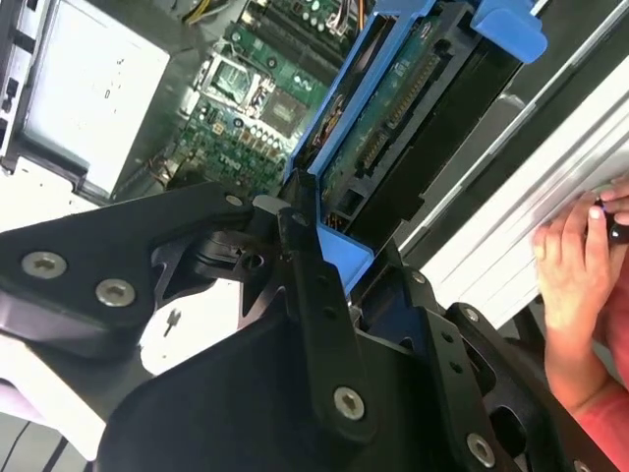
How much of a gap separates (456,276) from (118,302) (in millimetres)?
555

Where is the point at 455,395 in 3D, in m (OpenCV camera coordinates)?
(0.028, 0.032, 0.076)

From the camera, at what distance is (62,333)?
0.062 metres

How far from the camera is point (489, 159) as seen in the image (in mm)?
298

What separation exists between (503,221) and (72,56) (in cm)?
50.2

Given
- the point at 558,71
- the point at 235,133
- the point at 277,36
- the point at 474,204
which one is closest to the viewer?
the point at 558,71

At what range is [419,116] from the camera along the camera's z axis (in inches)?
4.47

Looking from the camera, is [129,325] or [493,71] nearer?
[129,325]

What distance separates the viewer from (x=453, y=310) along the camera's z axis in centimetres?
11.9

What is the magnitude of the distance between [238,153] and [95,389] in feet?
1.337

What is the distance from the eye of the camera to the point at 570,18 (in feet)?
1.042

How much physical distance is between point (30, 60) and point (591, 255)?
0.584 metres

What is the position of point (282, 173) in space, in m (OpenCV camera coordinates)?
(-0.036, -0.073, 0.469)

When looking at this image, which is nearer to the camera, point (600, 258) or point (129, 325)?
point (129, 325)

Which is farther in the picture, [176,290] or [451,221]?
[451,221]

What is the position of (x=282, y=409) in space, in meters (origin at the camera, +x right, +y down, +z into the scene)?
(-0.005, 0.029, 0.065)

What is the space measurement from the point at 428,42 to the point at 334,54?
1.028ft

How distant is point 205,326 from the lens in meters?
0.623

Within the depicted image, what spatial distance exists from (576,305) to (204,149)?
1.692 ft

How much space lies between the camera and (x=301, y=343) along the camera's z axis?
0.234 feet

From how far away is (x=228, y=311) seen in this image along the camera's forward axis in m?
0.605

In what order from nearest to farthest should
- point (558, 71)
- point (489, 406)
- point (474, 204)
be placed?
1. point (489, 406)
2. point (558, 71)
3. point (474, 204)

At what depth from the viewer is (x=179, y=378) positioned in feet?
0.205
